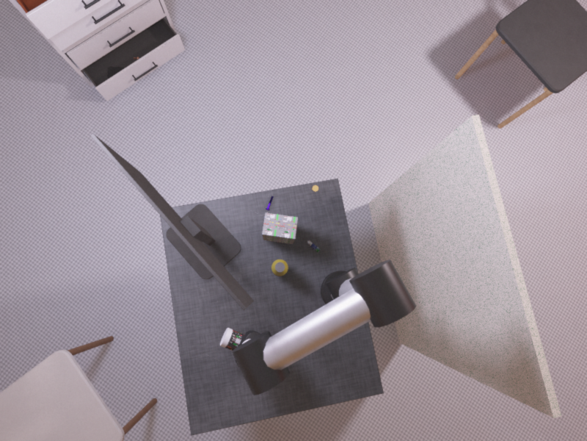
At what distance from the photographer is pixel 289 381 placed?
4.143 feet

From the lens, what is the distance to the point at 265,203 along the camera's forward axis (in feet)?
4.433

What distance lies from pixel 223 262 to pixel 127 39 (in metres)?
1.457

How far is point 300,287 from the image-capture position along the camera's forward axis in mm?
1311

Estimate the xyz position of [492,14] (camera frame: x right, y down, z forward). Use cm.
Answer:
(121.2, -125.2, 236.5)

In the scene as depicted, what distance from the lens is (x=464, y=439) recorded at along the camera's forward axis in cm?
197.4

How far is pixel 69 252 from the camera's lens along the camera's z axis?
6.648ft

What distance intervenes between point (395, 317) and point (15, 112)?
2326mm

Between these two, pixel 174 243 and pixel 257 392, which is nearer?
pixel 257 392

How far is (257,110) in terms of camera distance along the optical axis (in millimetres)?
2197

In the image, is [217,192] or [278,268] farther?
[217,192]

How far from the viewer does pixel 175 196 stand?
209.8 centimetres

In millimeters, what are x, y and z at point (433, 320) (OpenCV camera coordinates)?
(548, 390, 1524)

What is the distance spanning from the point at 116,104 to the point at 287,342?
185.2 cm

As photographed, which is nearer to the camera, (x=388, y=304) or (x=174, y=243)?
(x=388, y=304)

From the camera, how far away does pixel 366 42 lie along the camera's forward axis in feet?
7.531

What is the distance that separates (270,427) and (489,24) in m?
2.602
